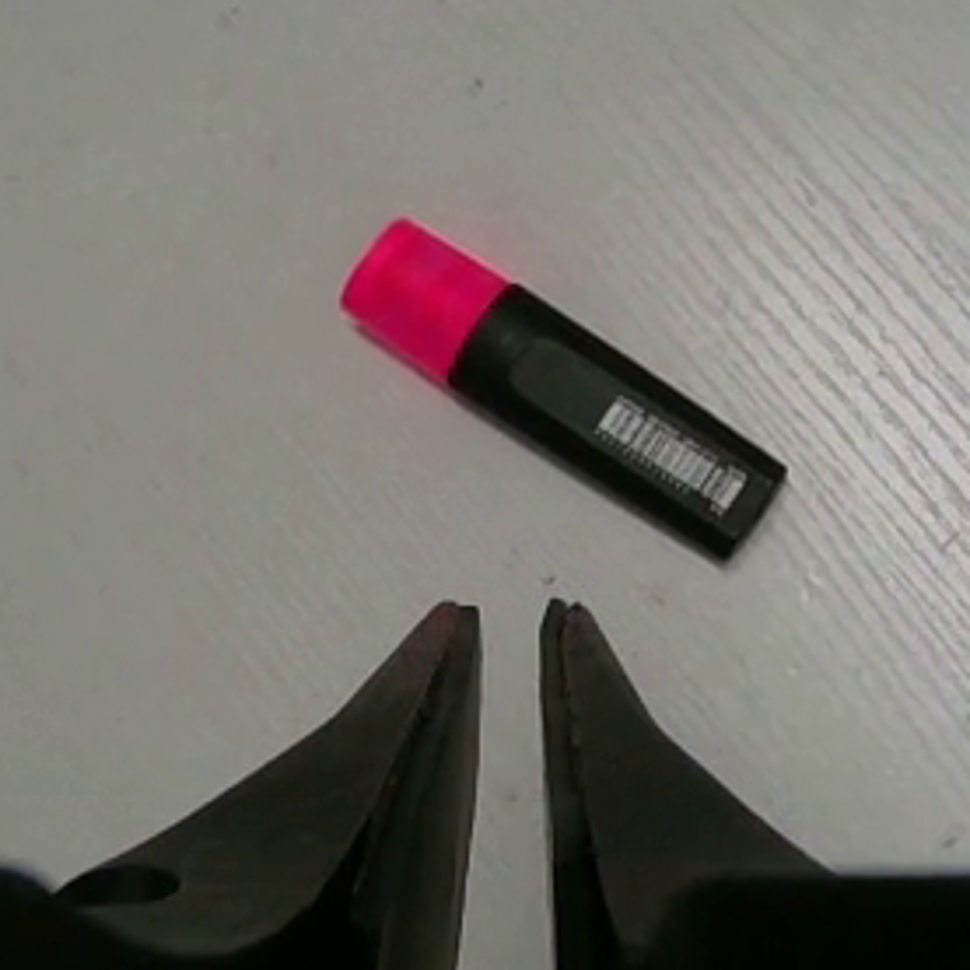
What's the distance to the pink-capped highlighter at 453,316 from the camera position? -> approximately 30.0 cm
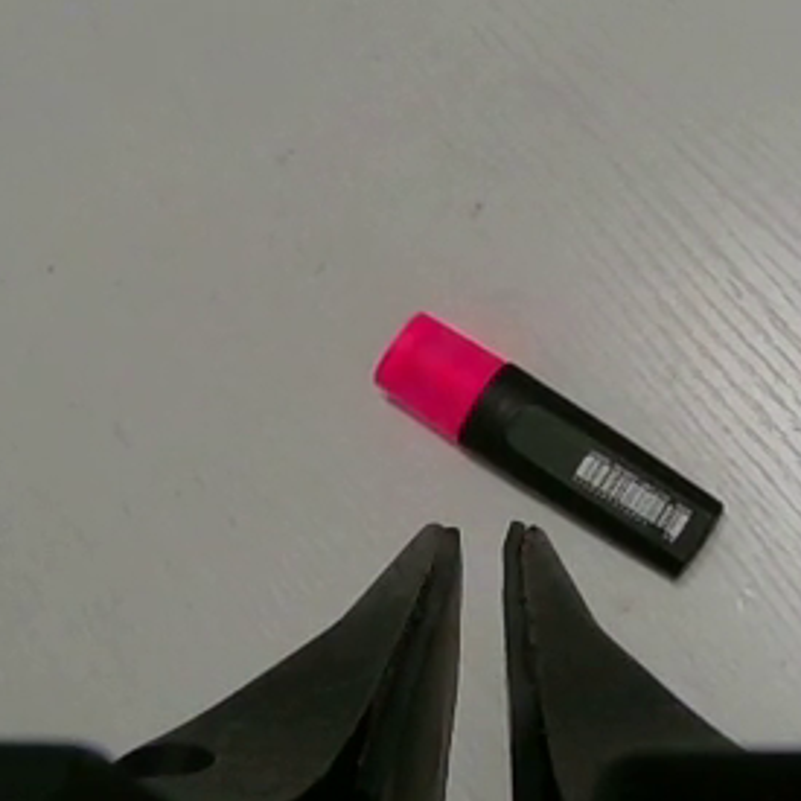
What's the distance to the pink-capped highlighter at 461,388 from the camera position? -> approximately 32.2 cm
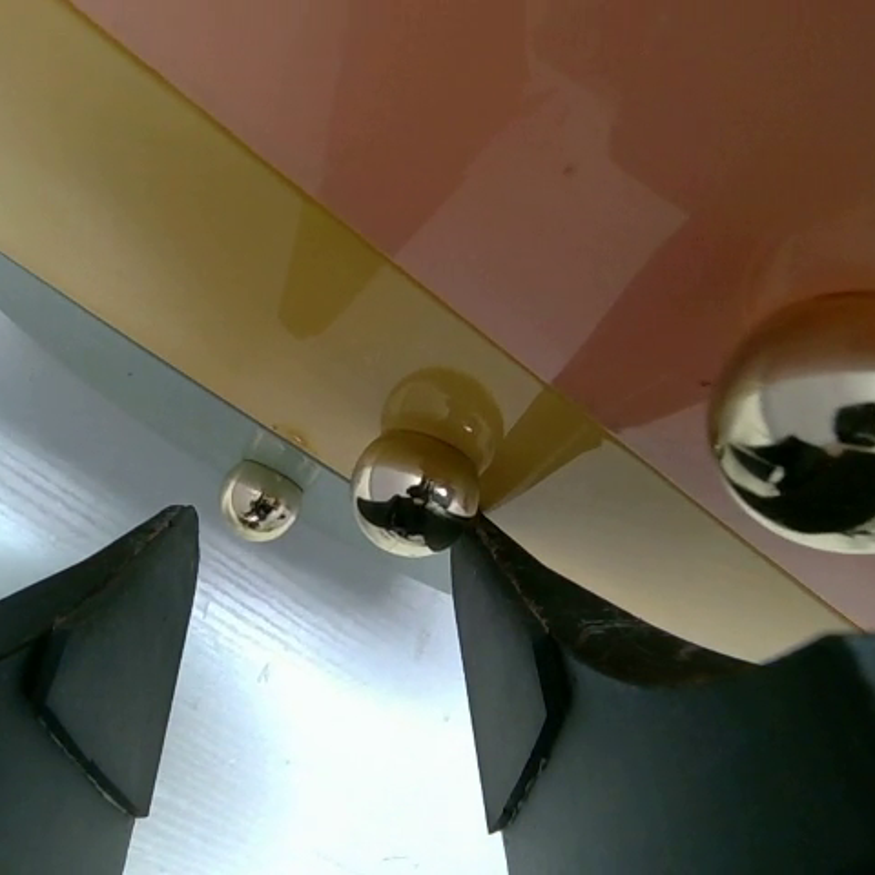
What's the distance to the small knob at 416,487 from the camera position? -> approximately 12.6 cm
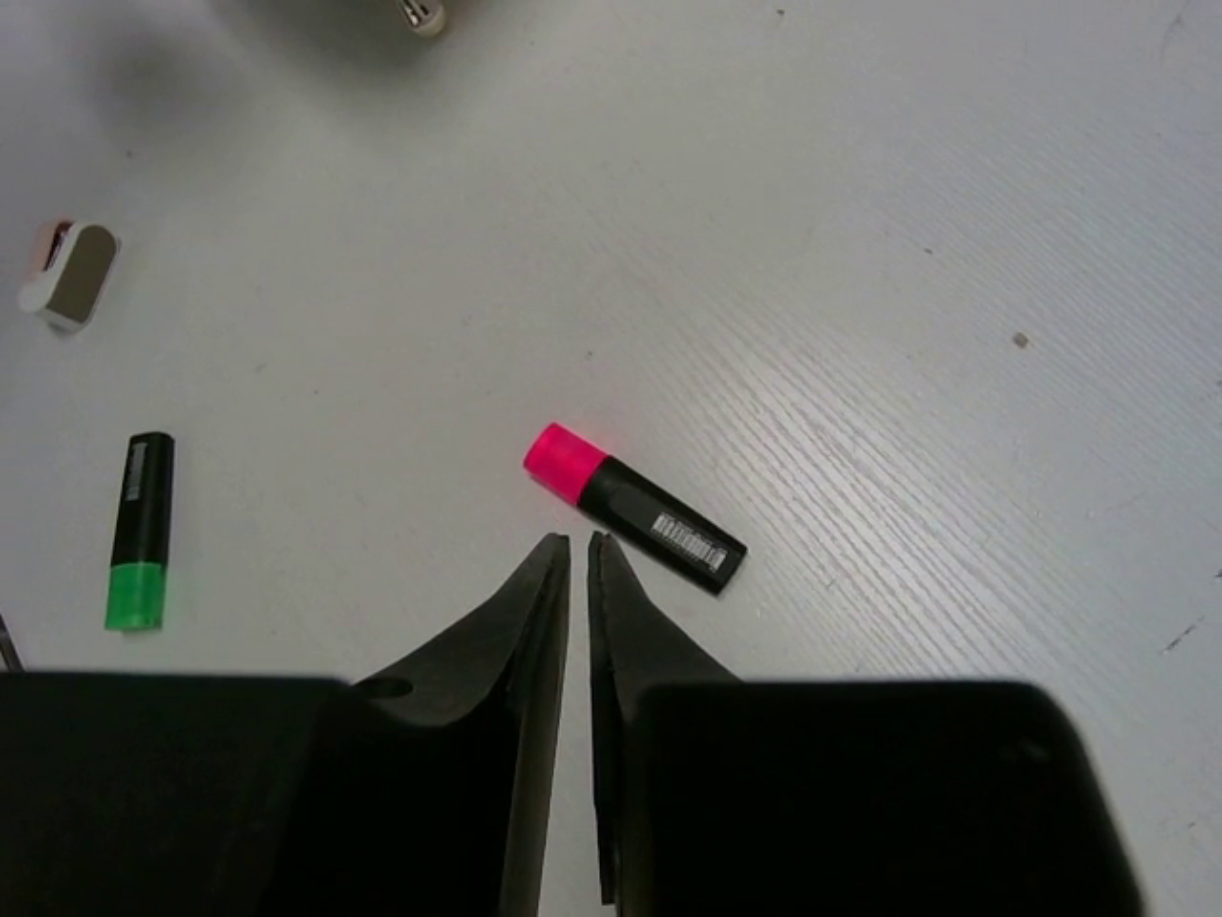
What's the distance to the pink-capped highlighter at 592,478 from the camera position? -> approximately 32.7 cm
